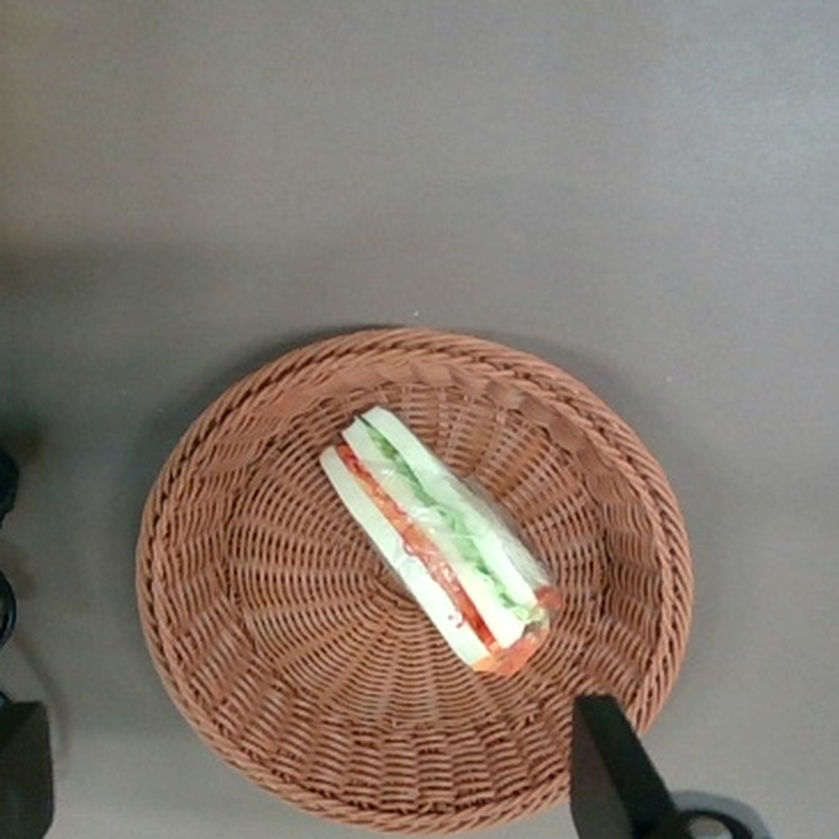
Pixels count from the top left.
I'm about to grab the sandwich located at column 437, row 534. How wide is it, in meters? 0.056 m
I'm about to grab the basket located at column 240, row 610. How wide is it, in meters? 0.292 m
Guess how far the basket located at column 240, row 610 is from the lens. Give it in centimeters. 52.3 cm
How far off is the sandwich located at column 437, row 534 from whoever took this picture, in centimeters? 41.5 cm
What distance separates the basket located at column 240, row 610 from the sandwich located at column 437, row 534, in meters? 0.168 m
